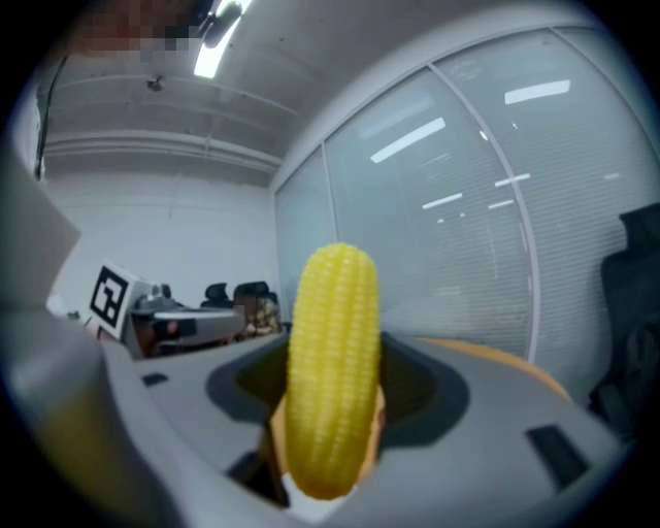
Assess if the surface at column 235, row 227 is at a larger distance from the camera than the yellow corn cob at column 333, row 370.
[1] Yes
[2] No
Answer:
[1]
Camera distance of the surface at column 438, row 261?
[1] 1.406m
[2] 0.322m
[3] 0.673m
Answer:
[3]
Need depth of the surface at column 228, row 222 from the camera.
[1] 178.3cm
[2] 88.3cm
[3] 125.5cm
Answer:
[1]
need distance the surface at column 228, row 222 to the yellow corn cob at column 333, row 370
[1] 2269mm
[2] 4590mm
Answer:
[1]
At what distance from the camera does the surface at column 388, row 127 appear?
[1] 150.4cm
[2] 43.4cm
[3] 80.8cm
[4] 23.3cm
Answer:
[3]
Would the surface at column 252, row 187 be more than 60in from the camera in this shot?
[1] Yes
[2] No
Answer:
[1]
